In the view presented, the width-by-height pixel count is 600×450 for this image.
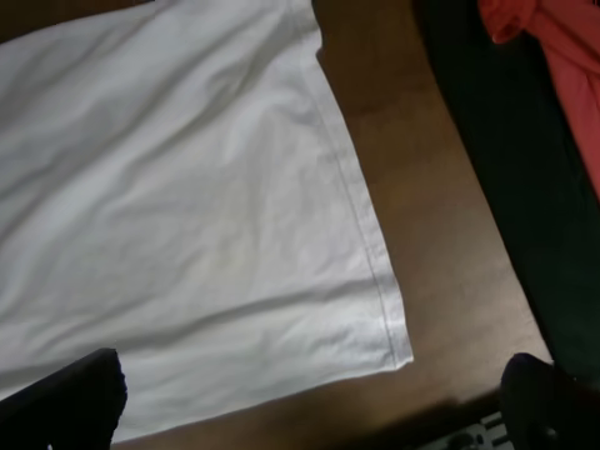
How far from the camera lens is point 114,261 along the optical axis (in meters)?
0.412

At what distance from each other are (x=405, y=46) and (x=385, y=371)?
0.322m

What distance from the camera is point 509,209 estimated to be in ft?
1.269

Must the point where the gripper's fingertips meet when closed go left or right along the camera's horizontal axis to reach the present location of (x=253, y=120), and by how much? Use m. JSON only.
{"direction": "left", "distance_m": 0.048}

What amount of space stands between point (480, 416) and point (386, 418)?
0.318 ft

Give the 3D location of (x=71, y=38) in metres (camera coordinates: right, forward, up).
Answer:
(-0.220, 0.395, 0.181)

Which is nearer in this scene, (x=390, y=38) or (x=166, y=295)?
(x=390, y=38)

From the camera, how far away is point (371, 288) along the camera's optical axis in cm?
40.4

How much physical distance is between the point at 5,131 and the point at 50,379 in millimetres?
426

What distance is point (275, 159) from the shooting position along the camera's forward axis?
0.397 m

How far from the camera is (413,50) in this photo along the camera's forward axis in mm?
383

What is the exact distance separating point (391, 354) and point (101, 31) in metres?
0.426

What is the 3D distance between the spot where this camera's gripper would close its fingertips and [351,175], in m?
0.315

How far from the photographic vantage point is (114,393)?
0.093 m

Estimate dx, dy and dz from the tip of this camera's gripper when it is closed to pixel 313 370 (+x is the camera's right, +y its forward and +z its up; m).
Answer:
(0.011, 0.319, -0.114)

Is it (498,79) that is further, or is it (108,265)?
(108,265)

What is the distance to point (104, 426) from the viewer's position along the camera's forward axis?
0.290ft

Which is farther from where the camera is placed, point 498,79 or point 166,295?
point 166,295

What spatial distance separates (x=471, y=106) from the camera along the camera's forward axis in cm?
37.8

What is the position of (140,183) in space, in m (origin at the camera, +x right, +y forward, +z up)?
(-0.157, 0.404, 0.041)

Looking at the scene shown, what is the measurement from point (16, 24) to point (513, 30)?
465mm

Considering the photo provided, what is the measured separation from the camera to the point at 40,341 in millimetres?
422

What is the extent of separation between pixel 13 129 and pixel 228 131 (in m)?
0.213

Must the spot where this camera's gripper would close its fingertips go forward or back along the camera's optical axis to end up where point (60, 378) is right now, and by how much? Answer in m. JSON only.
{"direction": "back", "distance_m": 0.018}

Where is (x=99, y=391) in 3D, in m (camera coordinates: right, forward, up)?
(-0.042, 0.086, -0.035)
